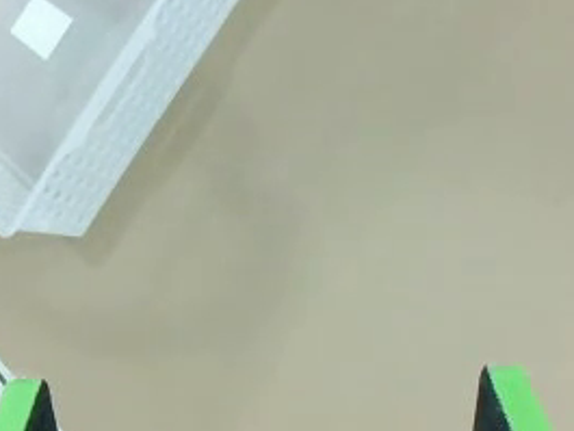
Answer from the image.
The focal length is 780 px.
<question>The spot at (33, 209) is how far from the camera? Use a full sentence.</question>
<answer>From where the picture was taken, the spot at (33, 209) is about 43.5 cm away.</answer>
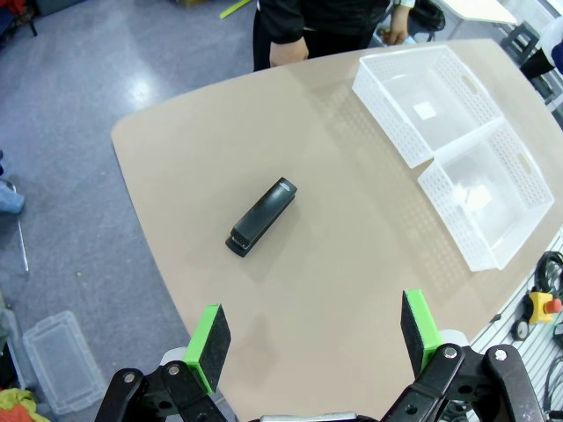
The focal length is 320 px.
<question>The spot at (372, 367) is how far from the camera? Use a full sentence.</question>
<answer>From where the picture was taken, the spot at (372, 367) is about 40.5 cm away.</answer>
